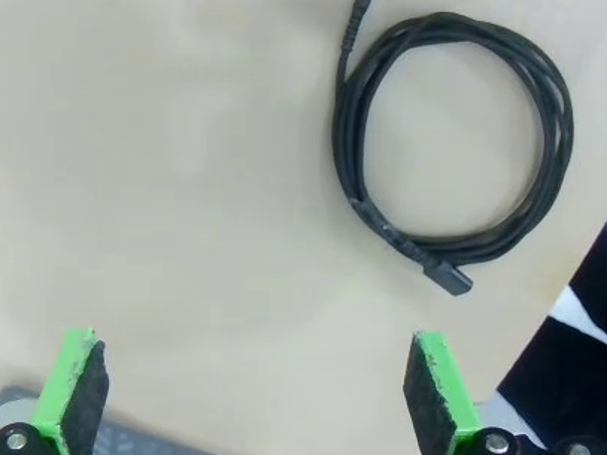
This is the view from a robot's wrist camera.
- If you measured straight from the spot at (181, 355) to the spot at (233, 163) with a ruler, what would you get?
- The straight-line distance between the spot at (181, 355) and the spot at (233, 163) is 12.8 cm.
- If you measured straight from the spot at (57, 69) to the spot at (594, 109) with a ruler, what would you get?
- The straight-line distance between the spot at (57, 69) and the spot at (594, 109) is 34.7 cm.
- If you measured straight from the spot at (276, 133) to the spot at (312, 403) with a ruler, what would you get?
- The straight-line distance between the spot at (276, 133) and the spot at (312, 403) is 18.9 cm.
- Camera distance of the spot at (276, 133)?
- The z-distance from the camera to the spot at (276, 133) is 30.1 cm.
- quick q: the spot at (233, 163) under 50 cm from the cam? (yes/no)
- yes
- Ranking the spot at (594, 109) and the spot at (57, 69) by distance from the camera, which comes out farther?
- Of the spot at (594, 109) and the spot at (57, 69), the one with the larger depth is the spot at (594, 109).
